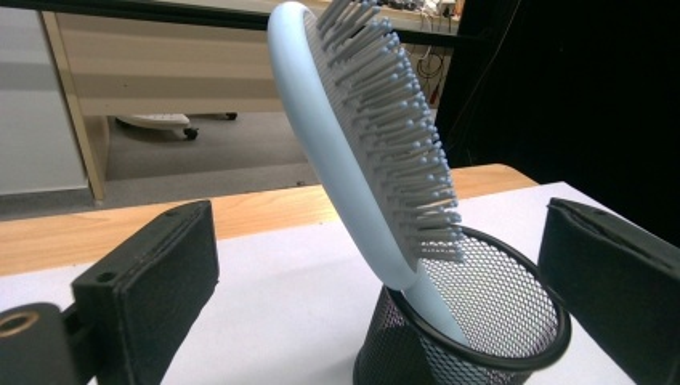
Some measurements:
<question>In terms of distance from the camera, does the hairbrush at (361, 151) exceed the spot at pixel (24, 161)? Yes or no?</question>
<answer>No</answer>
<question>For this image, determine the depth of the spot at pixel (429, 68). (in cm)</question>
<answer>154.6</answer>
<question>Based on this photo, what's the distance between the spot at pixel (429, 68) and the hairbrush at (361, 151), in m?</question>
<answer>1.583</answer>
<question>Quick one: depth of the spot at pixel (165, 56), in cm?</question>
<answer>111.0</answer>
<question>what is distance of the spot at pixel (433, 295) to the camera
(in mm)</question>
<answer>153</answer>
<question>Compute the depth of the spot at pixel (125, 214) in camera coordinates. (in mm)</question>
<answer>342</answer>
